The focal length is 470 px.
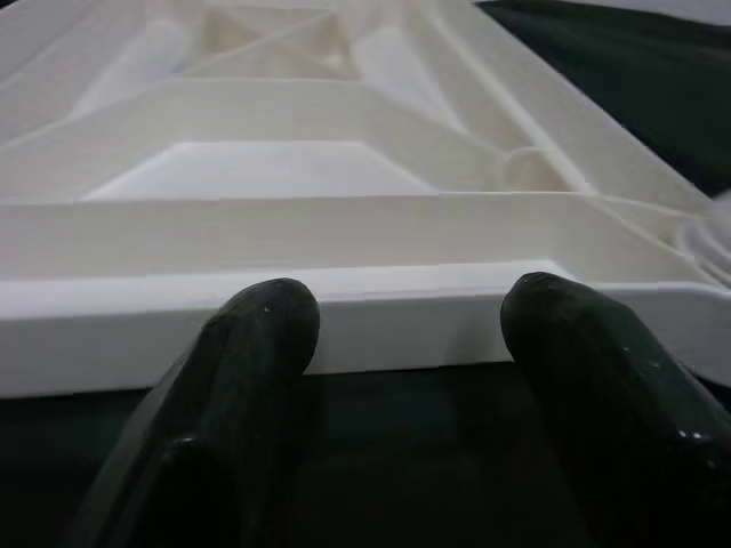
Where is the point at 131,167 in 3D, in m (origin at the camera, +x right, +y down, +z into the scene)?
(-0.103, -0.046, 0.200)

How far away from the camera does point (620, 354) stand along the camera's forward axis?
6.4cm

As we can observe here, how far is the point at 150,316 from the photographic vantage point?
0.10m

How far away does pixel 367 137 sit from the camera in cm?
22.3

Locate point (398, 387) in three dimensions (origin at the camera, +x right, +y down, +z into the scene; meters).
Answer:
(0.008, 0.032, 0.130)

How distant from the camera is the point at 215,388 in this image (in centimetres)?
6.0

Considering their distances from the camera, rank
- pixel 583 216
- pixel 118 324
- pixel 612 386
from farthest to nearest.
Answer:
pixel 583 216, pixel 118 324, pixel 612 386

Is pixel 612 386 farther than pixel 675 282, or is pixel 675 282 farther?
pixel 675 282

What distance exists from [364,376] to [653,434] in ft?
0.27

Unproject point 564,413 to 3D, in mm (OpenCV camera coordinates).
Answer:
(31, 22, 73)

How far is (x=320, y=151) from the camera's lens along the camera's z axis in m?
0.22

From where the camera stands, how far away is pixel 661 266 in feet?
0.42

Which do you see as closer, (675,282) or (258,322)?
(258,322)

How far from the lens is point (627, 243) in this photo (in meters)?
0.14

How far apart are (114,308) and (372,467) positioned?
0.233ft

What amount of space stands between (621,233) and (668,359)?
0.09 m

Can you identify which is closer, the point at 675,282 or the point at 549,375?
the point at 549,375

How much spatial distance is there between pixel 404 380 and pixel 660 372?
7.8cm

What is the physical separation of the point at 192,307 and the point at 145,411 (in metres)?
0.04

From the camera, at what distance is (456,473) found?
0.376 feet

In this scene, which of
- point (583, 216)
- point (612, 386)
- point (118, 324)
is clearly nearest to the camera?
point (612, 386)

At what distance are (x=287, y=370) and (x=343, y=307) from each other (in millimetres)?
35

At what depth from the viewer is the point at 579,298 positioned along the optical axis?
0.08 m
